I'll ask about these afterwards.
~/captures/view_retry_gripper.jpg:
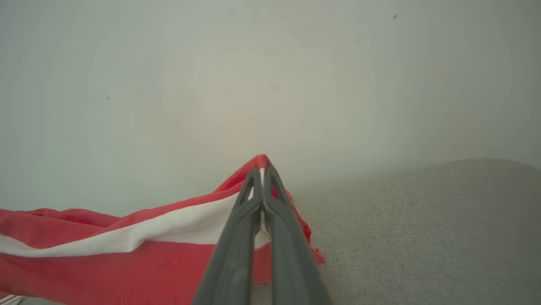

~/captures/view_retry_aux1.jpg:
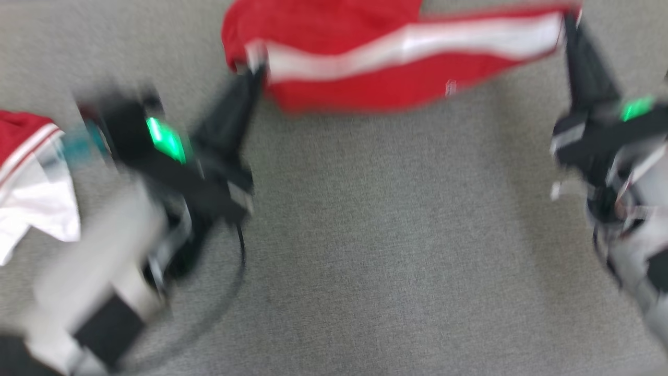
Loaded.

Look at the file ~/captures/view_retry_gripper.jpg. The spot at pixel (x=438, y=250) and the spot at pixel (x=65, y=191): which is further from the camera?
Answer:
the spot at pixel (x=65, y=191)
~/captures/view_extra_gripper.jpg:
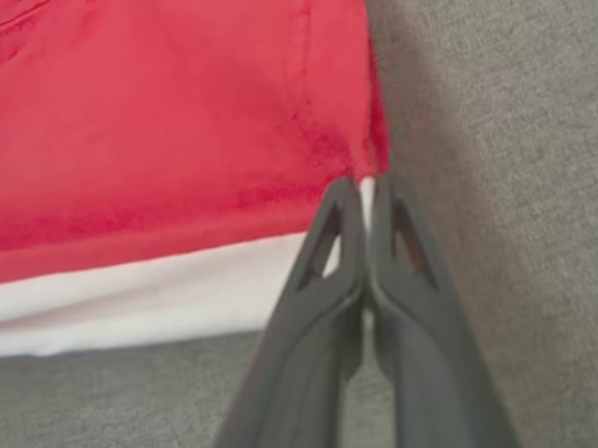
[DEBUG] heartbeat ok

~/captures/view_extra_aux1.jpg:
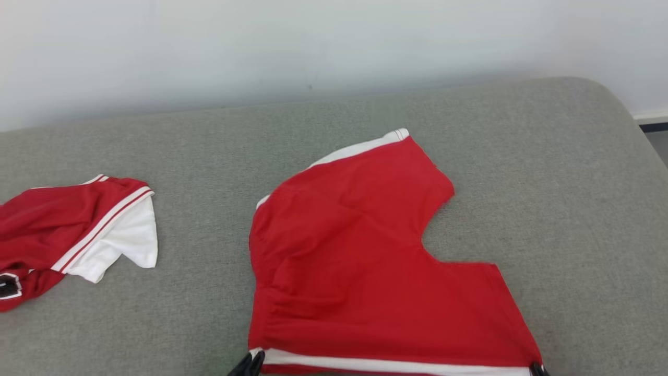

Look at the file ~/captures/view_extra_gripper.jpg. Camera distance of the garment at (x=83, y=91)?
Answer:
23.2 centimetres
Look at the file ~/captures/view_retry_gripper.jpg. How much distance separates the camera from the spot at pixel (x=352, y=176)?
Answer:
47.6 centimetres
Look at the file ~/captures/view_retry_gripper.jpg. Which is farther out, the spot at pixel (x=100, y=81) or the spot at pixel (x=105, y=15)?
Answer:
the spot at pixel (x=100, y=81)
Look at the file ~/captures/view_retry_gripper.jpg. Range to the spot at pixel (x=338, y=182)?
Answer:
48.8 centimetres
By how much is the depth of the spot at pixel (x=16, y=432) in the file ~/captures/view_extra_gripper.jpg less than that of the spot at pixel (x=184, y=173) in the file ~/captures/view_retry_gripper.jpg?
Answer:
34.7 centimetres
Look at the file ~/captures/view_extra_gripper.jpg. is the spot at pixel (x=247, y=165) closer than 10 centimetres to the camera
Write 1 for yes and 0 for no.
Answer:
0
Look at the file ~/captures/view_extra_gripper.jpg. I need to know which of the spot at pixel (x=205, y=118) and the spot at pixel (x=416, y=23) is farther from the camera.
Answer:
the spot at pixel (x=205, y=118)
